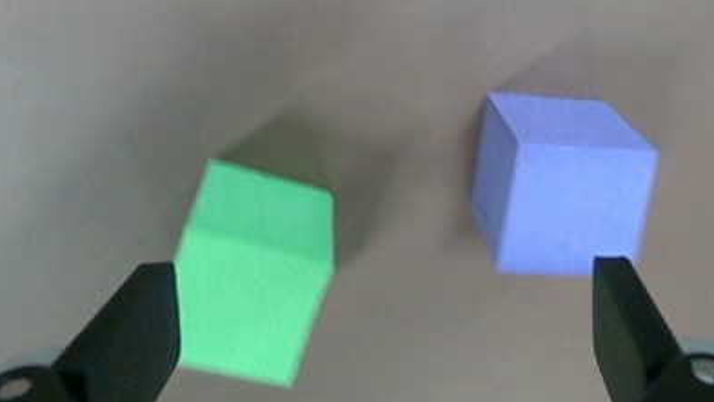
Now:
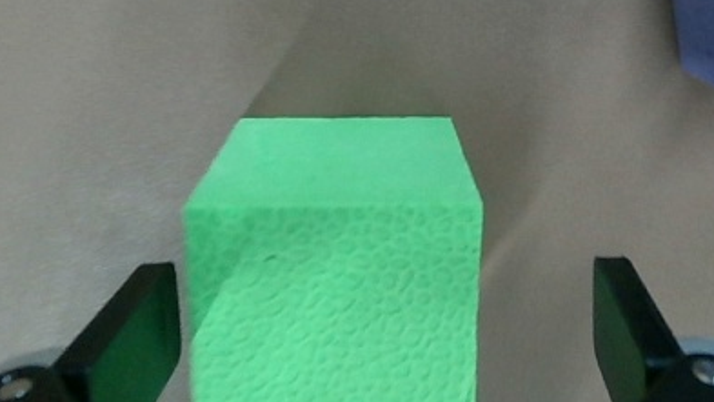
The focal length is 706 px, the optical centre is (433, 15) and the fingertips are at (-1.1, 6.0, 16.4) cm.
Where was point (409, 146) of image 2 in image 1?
[306, 213]
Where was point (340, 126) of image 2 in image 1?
[270, 184]
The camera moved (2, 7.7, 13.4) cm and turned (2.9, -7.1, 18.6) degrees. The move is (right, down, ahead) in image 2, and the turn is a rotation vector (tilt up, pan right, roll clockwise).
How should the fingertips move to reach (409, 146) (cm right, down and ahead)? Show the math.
Same point in image 1: (306, 213)
Lens distortion: small
Corrected for the turn = (306, 213) rotated by (-2.9, 7.1, -18.6) degrees = (468, 266)
Disparity in y = 266 - 146 = 120 px
Pixels from centre = 266 - 15 = 251 px
Depth = (focal length * move down - pixels from centre * move ahead) / disparity = (706 * 7.7 - 251 * 13.4) / 120 = (5436.2 - 3363.4) / 120 = 2072.8 / 120 = 17.3 cm
Right of the camera = (x - centre x) * depth / focal length = (409 - 433) * 17.3 / 706 = -0.6 cm
Down from the camera = (y - centre y) * depth / focal length = (146 - 15) * 17.3 / 706 = 3.2 cm
Offset = (right, down, depth) - fingertips = (-0.6, 3.2, 17.3) - (-1.1, 6.0, 16.4) = (0.5, -2.8, 0.9) cm
Is that point where the fingertips would close? no
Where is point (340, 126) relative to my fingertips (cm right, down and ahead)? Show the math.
Same point in image 1: (270, 184)
Lens distortion: small
Corrected for the turn = (270, 184) rotated by (-2.9, 7.1, -18.6) degrees = (424, 248)
Disparity in y = 248 - 126 = 122 px
Pixels from centre = 248 - 15 = 233 px
Depth = (focal length * move down - pixels from centre * move ahead) / disparity = (706 * 7.7 - 233 * 13.4) / 122 = (5436.2 - 3122.2) / 122 = 2314 / 122 = 19.0 cm
Right of the camera = (x - centre x) * depth / focal length = (340 - 433) * 19.0 / 706 = -2.5 cm
Down from the camera = (y - centre y) * depth / focal length = (126 - 15) * 19.0 / 706 = 3.0 cm
Offset = (right, down, depth) - fingertips = (-2.5, 3.0, 19.0) - (-1.1, 6.0, 16.4) = (-1.4, -3.0, 2.6) cm
Is that point where the fingertips would close? no
